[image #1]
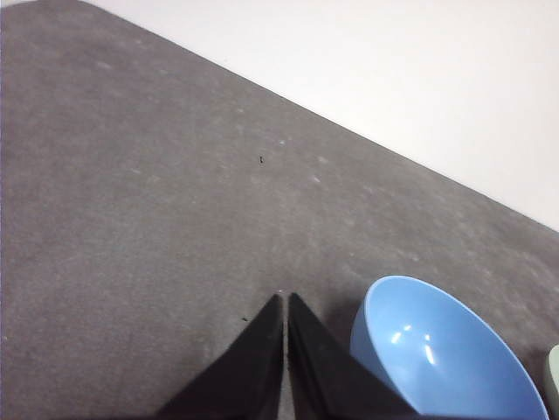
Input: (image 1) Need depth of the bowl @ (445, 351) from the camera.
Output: 30.8 cm
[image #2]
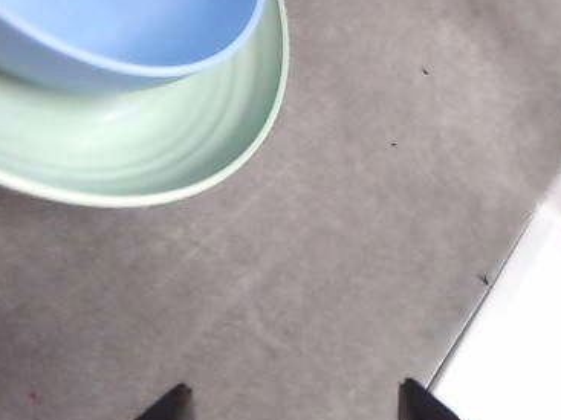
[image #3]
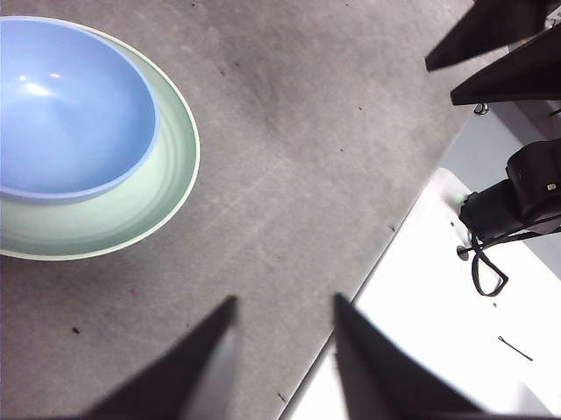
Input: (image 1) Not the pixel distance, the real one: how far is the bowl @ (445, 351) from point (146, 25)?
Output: 62.3 cm
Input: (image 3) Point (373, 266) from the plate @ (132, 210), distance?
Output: 24.1 cm
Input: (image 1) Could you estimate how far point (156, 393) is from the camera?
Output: 20.5 cm
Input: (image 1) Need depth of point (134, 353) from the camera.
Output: 21.6 cm
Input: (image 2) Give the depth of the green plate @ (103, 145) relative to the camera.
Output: 32.7 cm
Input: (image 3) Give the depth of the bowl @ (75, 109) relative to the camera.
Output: 31.1 cm
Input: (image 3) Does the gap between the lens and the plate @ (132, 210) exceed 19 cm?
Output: yes
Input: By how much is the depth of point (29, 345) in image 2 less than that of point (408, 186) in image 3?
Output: 18.8 cm
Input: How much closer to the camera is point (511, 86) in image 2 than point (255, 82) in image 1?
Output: 13.9 cm
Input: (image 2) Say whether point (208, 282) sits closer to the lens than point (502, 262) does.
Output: yes
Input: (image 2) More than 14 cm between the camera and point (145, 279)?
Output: yes
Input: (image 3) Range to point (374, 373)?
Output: 7.9 cm
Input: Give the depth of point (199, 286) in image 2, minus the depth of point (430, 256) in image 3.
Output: -10.8 cm
